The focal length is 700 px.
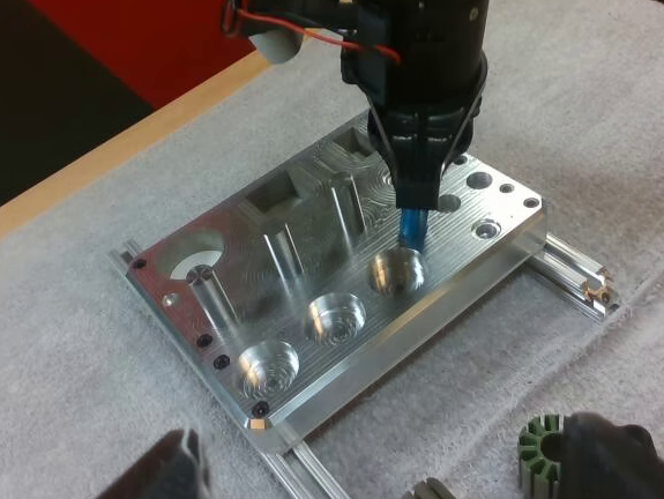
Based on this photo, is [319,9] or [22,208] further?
[22,208]

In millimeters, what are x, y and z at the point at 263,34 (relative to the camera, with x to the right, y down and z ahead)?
(-33, -105, 346)

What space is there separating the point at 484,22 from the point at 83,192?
1.460 feet

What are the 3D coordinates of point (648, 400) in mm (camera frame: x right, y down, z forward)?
(183, 87, 404)

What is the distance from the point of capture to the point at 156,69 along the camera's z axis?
3.368 feet

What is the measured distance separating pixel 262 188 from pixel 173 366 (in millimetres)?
142

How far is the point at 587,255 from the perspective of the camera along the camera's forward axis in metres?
0.459

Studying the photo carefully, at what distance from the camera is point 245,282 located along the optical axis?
1.500 ft

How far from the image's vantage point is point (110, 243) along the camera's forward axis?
23.51 inches

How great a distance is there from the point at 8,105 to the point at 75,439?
0.596 metres

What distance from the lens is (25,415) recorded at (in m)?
0.493

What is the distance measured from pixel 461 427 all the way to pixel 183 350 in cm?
17.5

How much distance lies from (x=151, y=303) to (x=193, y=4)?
67.1 centimetres

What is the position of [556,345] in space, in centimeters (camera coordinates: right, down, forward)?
(14.1, 6.1, 44.0)

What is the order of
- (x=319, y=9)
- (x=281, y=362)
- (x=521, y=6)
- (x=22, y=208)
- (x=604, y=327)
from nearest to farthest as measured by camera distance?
(x=319, y=9) < (x=281, y=362) < (x=604, y=327) < (x=22, y=208) < (x=521, y=6)

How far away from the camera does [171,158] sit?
0.660 metres

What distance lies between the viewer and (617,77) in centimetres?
60.7

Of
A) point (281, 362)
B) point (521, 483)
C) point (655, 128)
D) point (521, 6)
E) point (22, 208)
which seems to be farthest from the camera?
point (521, 6)

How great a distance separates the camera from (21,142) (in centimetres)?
95.2

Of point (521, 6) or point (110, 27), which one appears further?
point (110, 27)

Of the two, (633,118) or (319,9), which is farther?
(633,118)

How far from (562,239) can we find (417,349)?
136 mm

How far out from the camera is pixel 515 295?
47.2 cm
